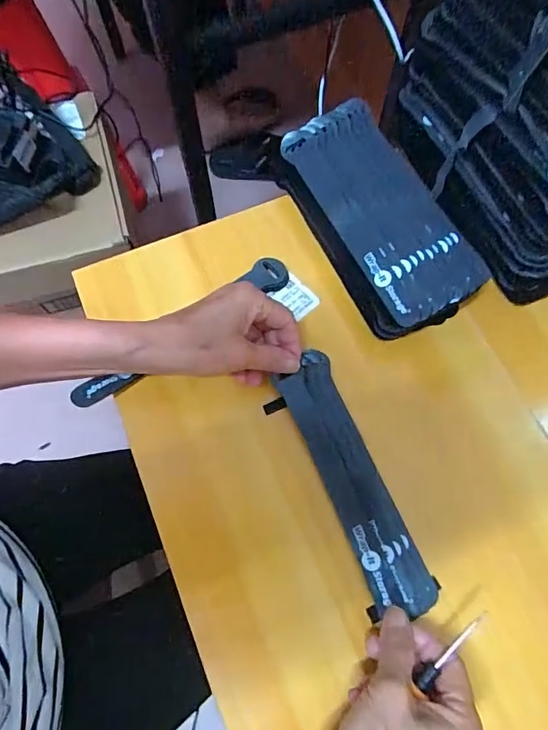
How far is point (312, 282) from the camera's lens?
395 millimetres

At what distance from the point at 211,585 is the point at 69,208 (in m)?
0.509

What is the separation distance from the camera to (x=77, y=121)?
0.642 metres

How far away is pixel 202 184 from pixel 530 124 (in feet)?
3.235

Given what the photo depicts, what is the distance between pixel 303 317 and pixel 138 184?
0.886 metres

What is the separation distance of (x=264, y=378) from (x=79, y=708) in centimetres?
33.5

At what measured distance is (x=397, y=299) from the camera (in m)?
0.342

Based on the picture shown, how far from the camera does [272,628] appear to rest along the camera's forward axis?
1.022 ft

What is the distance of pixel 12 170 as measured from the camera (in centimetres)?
59.9

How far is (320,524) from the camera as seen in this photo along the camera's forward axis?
0.336 meters

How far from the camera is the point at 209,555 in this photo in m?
0.331

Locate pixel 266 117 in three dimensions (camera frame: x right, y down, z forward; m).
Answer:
(-0.017, -0.566, 1.025)

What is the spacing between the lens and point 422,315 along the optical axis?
0.339m

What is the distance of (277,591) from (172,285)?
276mm

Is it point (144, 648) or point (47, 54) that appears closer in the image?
point (144, 648)

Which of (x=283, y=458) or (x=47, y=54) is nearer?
(x=283, y=458)

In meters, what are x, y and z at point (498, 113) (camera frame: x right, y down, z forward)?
(0.157, -0.176, 0.313)

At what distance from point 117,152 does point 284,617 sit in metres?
1.022

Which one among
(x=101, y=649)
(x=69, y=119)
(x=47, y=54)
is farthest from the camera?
(x=47, y=54)

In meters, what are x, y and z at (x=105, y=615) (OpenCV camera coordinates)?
(-0.165, 0.244, 0.436)

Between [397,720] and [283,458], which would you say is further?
[283,458]

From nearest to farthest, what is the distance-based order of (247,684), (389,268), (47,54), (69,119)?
(247,684), (389,268), (69,119), (47,54)

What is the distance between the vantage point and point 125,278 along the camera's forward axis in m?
0.407
